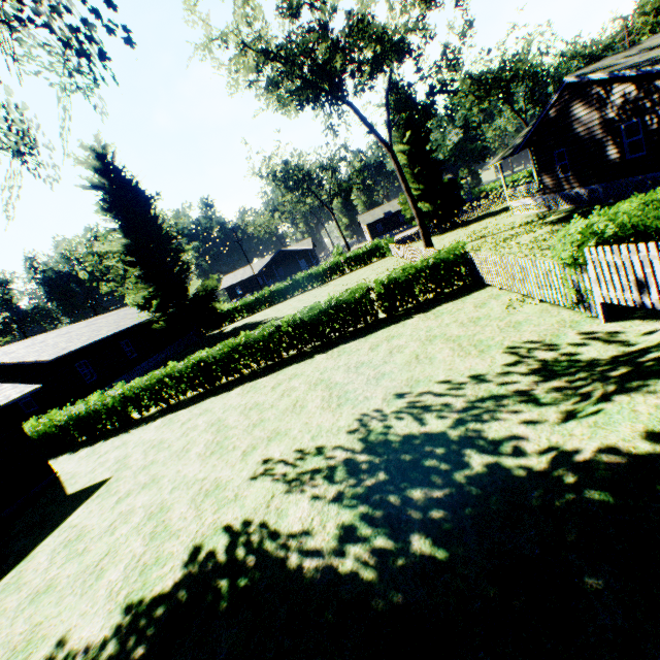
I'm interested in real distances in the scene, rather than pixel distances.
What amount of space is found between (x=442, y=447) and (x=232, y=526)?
4.23 meters

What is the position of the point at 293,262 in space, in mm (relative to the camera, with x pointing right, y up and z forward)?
(-7613, 14047, 68625)

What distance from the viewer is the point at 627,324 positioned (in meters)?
6.98

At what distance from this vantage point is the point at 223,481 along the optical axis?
7.93 m

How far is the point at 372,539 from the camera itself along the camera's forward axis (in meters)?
4.78

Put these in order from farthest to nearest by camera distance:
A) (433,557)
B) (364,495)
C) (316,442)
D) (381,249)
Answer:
(381,249) → (316,442) → (364,495) → (433,557)

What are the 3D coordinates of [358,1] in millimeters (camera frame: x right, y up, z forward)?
(1601, 18538, 18625)

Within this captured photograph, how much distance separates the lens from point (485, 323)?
10.1 meters

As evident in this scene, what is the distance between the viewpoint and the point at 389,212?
67438 millimetres

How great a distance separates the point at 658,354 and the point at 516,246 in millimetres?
13282

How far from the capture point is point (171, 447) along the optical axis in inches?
445

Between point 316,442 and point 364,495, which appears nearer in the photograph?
point 364,495

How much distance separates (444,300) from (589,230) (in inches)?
259

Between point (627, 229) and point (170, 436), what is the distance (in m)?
14.7

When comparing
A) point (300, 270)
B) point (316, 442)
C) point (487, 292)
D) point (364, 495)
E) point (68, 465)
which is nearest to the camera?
point (364, 495)

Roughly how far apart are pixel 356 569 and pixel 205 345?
29873 mm

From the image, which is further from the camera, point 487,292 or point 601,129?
point 601,129

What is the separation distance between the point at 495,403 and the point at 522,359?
171 centimetres

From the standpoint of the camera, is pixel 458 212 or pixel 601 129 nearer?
pixel 601 129

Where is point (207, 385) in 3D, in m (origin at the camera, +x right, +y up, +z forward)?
(-5.88, -2.65, 15.88)

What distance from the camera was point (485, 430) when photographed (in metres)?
5.88

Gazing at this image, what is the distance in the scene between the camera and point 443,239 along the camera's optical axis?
31453mm

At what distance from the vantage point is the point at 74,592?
6410mm
